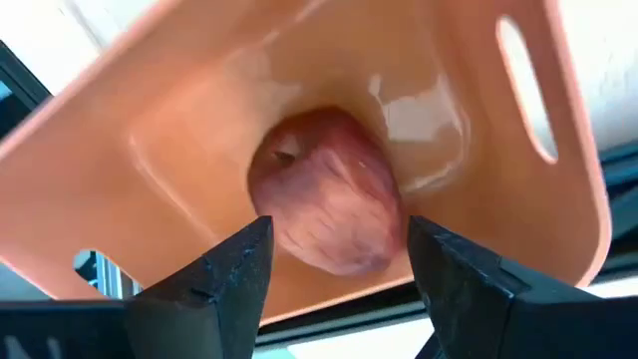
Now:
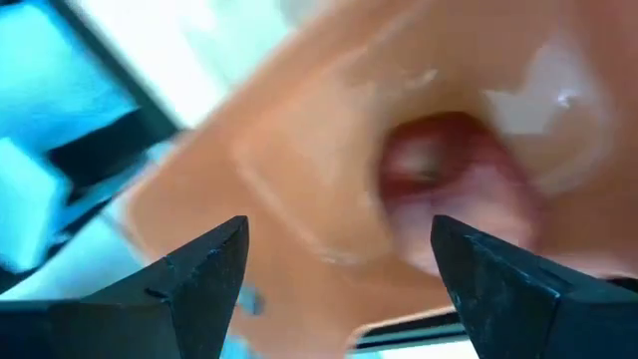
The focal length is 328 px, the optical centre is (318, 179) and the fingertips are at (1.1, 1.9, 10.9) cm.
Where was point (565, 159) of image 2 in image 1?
[437, 168]
